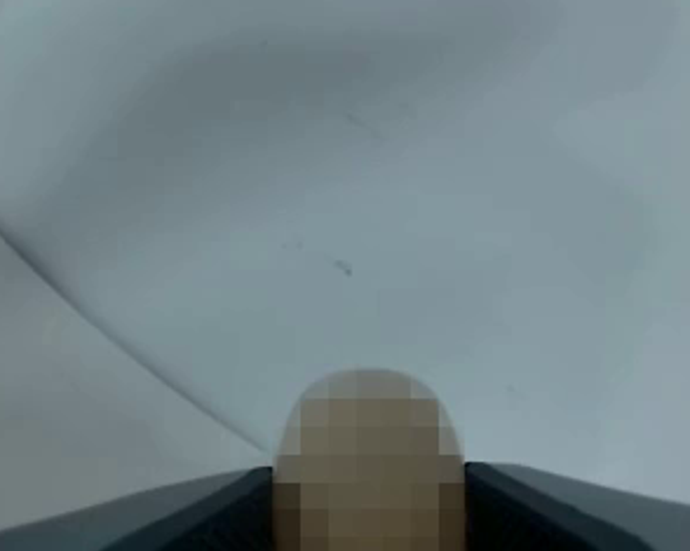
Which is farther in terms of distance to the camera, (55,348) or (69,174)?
(69,174)

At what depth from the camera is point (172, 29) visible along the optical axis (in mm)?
231

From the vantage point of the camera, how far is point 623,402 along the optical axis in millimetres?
268

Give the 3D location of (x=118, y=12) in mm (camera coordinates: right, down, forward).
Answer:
(-184, -212, 228)

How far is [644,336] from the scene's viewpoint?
0.26 metres

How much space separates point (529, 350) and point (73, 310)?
368 millimetres

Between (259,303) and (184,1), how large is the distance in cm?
24.2

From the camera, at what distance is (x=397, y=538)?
74 mm

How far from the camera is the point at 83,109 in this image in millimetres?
235

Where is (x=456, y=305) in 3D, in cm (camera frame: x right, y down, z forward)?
(8.4, 2.3, 25.7)

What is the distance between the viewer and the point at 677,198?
25.0 cm

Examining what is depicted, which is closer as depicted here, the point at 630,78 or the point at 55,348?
the point at 55,348

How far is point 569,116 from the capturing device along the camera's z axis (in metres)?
0.24

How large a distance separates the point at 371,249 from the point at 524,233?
0.12 meters

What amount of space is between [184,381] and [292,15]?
0.29m

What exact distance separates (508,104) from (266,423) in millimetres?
311

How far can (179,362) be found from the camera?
256 mm

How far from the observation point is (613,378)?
26.6 cm

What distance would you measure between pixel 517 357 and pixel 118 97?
374mm

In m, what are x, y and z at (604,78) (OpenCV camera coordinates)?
(0.217, -0.175, 0.239)
